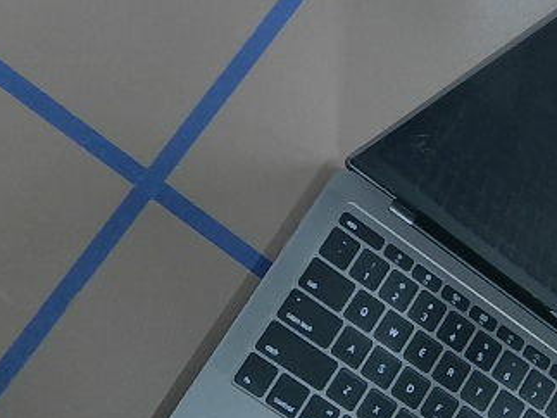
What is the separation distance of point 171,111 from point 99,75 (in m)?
0.038

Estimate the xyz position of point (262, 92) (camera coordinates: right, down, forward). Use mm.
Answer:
(-8, -58, 402)

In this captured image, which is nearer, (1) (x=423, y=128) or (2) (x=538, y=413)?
(1) (x=423, y=128)

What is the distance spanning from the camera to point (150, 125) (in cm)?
39.0

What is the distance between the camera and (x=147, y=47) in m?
0.390

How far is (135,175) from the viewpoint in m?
0.388

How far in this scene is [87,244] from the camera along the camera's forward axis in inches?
15.06

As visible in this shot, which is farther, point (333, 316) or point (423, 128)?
point (333, 316)

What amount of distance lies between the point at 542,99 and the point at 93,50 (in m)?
0.210

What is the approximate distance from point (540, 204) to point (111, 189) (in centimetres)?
19.9

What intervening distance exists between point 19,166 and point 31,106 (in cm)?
2.9

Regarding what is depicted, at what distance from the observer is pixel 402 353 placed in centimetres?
40.7

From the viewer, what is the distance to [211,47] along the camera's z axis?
1.301ft

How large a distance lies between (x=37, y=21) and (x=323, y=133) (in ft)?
0.482

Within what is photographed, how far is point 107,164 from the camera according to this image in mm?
385

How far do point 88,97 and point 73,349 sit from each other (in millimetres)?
119

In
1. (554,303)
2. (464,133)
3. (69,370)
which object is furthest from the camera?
(554,303)

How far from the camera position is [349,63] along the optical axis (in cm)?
41.1

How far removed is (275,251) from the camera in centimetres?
40.2

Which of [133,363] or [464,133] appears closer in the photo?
[464,133]

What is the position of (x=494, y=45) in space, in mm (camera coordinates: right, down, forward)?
(117, -88, 430)

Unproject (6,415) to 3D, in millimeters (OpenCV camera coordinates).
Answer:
(-125, 95, 373)

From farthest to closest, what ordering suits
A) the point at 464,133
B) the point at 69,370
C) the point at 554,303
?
1. the point at 554,303
2. the point at 69,370
3. the point at 464,133
